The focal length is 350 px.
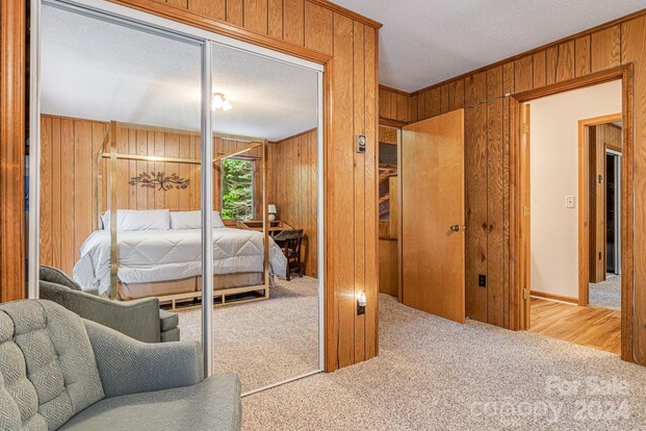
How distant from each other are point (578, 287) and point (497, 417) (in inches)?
121

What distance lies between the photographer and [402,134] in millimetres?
4025

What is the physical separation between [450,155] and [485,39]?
1.02 meters

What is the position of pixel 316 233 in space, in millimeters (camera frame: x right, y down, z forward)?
(-43, 125, 2410)

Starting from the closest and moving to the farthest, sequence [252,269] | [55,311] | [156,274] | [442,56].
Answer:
[55,311], [156,274], [252,269], [442,56]

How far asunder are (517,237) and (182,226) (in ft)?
9.36

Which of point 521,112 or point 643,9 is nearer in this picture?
point 643,9

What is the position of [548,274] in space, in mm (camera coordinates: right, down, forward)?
(2851, 742, 4457)

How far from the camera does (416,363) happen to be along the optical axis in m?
2.46

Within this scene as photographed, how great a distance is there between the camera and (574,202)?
4242 millimetres

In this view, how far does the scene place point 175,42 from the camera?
1.89 m

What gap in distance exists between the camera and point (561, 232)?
14.3 feet

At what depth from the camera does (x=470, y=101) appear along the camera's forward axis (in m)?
3.54

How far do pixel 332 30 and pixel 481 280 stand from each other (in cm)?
266

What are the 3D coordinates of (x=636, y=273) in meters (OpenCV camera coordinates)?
(2.20, 0.41, 2.48)

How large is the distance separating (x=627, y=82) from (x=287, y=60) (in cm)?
242

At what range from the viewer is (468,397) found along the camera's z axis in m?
2.01

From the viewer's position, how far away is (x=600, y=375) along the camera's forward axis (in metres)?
2.30

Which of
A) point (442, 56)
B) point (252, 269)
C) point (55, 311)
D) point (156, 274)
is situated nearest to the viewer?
point (55, 311)

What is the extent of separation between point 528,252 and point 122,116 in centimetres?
343

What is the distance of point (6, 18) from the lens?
1418mm

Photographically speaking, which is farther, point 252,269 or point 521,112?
point 521,112

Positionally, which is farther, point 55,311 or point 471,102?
point 471,102
